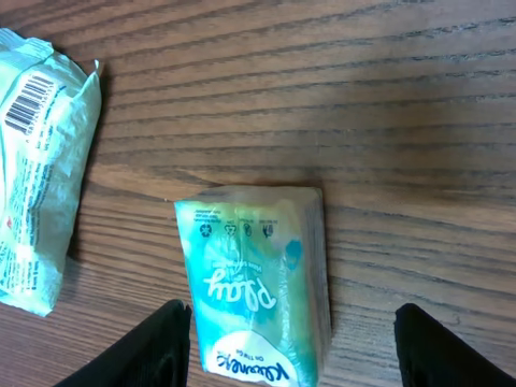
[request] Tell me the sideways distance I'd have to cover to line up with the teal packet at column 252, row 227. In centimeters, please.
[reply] left by 1.7
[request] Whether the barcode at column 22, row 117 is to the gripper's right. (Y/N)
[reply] N
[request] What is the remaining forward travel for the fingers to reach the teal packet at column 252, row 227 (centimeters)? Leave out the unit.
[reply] 2.8
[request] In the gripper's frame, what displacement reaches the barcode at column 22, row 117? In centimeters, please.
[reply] left by 11.2; up by 4.1; forward by 6.5
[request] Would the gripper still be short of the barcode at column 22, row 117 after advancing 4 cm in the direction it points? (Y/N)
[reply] Y
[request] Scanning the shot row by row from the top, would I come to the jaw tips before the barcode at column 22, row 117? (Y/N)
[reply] N
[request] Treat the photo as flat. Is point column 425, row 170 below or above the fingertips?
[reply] above
